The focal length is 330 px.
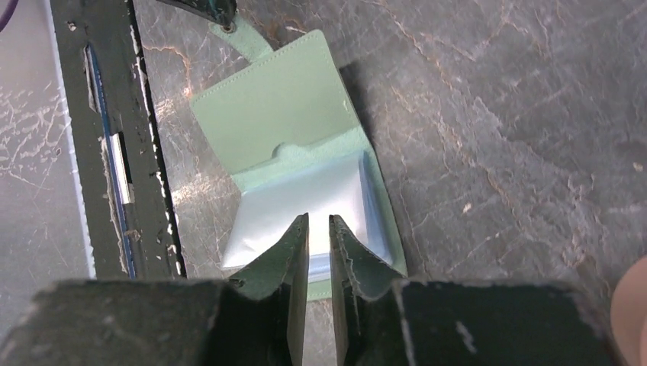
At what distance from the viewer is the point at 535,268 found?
0.549 feet

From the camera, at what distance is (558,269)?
6.41 inches

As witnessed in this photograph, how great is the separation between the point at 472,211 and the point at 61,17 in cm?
44.9

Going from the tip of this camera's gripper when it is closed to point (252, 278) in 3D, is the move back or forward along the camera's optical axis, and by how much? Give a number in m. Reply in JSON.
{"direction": "back", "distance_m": 0.072}

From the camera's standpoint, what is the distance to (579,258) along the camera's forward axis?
159 millimetres

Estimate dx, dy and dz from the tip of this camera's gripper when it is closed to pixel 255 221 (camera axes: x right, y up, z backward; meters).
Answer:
(-0.041, -0.008, -0.065)

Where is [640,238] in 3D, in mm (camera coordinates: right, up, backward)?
(146, -25, -150)

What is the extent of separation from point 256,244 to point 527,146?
0.527ft

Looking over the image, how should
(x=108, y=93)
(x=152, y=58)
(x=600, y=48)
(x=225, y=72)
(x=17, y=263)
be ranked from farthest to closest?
(x=17, y=263)
(x=108, y=93)
(x=152, y=58)
(x=225, y=72)
(x=600, y=48)

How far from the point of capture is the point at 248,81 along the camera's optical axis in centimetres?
20.0

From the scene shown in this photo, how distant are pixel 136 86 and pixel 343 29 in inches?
8.23

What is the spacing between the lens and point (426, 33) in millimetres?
192

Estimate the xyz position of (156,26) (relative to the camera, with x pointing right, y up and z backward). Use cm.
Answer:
(-15.0, 14.3, -29.5)

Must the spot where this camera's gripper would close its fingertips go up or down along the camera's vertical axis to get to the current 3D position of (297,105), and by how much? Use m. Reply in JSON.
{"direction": "up", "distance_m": 0.064}

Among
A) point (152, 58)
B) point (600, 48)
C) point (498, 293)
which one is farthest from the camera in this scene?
point (152, 58)

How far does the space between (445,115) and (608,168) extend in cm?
7.9

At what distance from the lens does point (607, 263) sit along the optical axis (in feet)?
0.51

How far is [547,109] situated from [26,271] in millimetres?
530

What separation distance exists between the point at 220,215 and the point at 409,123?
0.522ft

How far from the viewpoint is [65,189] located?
0.35m

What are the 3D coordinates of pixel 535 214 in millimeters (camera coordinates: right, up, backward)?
(109, -16, -167)

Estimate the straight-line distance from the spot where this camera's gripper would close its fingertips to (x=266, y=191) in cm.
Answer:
8.5

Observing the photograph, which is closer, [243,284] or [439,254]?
[243,284]

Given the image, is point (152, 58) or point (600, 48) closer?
point (600, 48)

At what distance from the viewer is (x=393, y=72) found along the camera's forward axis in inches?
7.88

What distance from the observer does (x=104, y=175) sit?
12.62 inches
